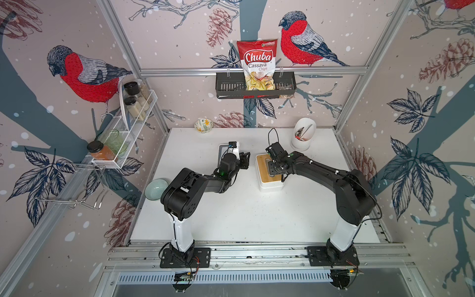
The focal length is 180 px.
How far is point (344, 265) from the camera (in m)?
0.720
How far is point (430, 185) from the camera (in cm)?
66.3
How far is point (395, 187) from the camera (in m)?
0.812
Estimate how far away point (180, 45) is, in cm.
87.1
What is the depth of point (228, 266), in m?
0.732
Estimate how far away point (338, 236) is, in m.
0.610
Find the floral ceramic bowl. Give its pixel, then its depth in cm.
(203, 125), 122.3 cm
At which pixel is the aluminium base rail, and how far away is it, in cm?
(141, 256), 75.7 cm
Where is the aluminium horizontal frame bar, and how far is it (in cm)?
(322, 71), 96.1 cm
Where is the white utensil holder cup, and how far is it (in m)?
(305, 129), 1.057 m
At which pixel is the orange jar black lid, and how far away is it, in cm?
(98, 151), 60.0 cm
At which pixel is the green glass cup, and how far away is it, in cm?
(111, 139), 71.3 cm
